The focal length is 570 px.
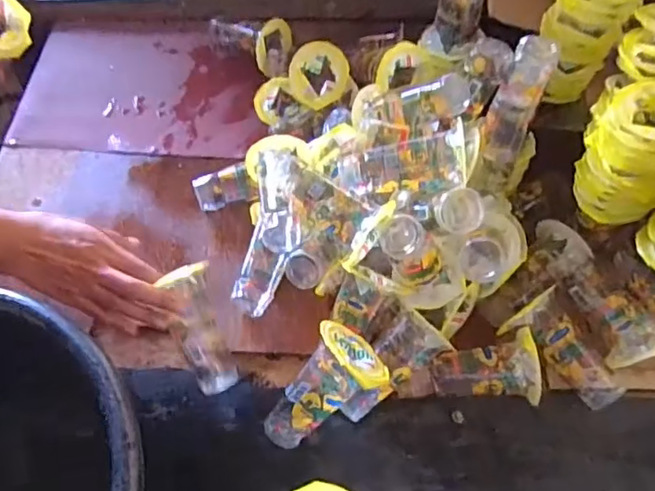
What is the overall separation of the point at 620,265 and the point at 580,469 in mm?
247

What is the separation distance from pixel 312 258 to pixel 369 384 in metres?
0.151

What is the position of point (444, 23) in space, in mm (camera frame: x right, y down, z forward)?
(131, -254, 696)

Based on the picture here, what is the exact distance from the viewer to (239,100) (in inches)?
32.49

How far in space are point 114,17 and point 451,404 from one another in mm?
776

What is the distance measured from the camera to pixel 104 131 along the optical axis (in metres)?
0.794

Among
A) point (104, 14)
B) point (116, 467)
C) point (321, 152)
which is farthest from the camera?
point (104, 14)

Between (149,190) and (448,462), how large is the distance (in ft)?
1.594

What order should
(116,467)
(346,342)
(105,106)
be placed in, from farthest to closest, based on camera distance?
1. (105,106)
2. (346,342)
3. (116,467)

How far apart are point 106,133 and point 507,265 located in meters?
0.557

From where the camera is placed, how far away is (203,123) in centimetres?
80.4

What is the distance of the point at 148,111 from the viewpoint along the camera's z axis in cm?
81.9

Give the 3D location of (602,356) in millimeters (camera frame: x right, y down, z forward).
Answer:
(280, 116, 610)

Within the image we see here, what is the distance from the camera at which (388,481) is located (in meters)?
0.553

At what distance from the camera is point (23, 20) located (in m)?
0.636

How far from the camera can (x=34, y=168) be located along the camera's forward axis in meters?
0.746

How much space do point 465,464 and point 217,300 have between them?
310 millimetres

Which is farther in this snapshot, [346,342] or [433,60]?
[433,60]

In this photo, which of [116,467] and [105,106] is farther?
[105,106]

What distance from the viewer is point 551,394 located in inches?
23.86

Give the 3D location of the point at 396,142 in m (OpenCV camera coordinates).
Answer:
(0.067, -0.104, 0.605)

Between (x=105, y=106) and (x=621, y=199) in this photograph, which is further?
(x=105, y=106)

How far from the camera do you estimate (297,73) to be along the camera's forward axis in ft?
2.444
